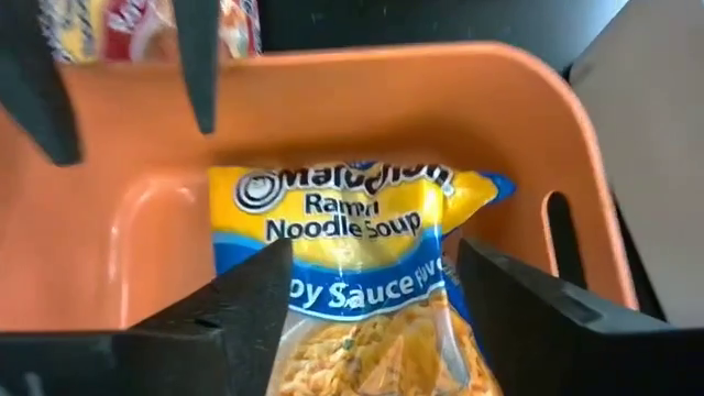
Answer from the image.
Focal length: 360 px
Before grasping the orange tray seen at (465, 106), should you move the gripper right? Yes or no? Yes
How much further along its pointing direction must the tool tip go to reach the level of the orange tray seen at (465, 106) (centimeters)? 4.6
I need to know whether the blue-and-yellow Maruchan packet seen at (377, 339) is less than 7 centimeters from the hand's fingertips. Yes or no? Yes
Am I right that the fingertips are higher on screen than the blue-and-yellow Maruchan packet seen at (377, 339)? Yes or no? Yes
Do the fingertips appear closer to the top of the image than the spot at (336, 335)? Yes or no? Yes
